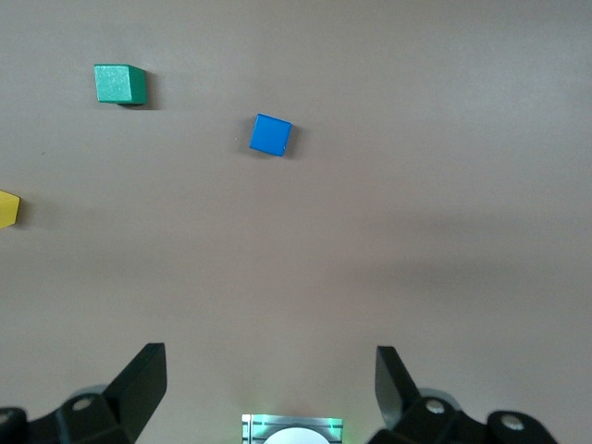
**Question:** Is the point at <179, 333> set back farther from the camera than the point at <340, 55>? (yes/no)
**Answer:** yes

**Question:** I'm trying to figure out if the point at <507, 377> or the point at <415, 128> is closer to the camera. Which?
**Answer:** the point at <415, 128>

**Question:** Looking at this photo, what's the depth of the point at <535, 55> in m?
**Answer:** 0.519 meters

**Question:** Determine whether the point at <328, 215> is positioned at a distance of less than 0.4 meters from the camera. (yes/no)
**Answer:** no

